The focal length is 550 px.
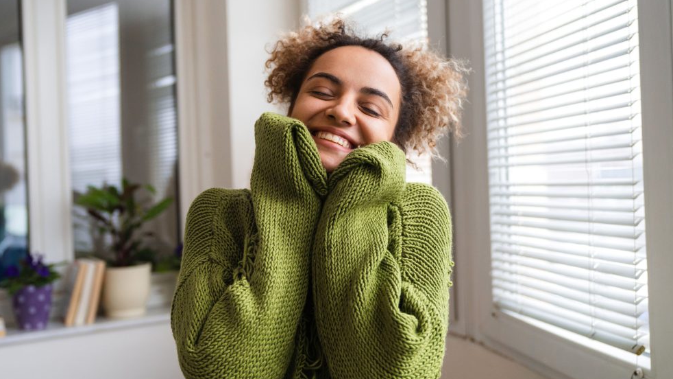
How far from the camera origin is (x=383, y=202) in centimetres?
82

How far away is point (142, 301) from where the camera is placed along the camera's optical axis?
7.02 feet

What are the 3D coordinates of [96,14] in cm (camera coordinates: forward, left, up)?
(226, 99, 72)

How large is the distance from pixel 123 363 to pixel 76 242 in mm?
532

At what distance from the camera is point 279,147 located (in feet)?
2.61

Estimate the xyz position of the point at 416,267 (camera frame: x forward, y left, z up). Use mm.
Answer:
(775, -114, -111)

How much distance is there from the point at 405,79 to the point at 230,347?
58 cm

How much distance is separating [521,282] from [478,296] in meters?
0.17

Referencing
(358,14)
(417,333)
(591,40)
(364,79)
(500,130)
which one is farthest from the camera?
(358,14)

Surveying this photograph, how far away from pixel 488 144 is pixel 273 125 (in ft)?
2.39

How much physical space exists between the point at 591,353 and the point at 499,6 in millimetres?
823

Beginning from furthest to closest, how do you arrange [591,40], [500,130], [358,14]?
[358,14]
[500,130]
[591,40]

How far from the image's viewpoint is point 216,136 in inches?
91.2

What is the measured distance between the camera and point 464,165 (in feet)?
4.77

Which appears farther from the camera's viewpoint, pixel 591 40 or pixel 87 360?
pixel 87 360

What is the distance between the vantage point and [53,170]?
2.15m

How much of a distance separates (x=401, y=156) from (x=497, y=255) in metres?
0.64

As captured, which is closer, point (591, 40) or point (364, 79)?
point (364, 79)

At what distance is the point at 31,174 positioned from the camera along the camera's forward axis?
2101mm

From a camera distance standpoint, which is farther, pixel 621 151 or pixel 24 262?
pixel 24 262

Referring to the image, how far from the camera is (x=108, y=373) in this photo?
6.65ft

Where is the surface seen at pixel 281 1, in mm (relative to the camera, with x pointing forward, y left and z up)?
(2301, 233, 790)

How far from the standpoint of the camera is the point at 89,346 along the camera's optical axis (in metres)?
1.99
